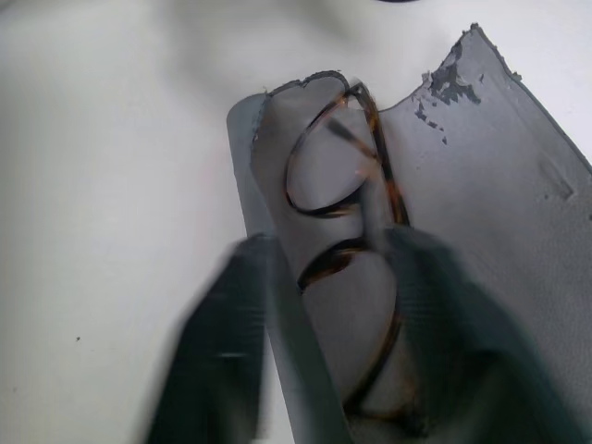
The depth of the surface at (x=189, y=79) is 19.8 cm.
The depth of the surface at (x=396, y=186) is 14.3 cm.
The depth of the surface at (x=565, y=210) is 12.1 cm.
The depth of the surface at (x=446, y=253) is 8.0 cm.
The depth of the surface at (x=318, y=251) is 13.0 cm.
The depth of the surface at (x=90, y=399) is 12.8 cm.
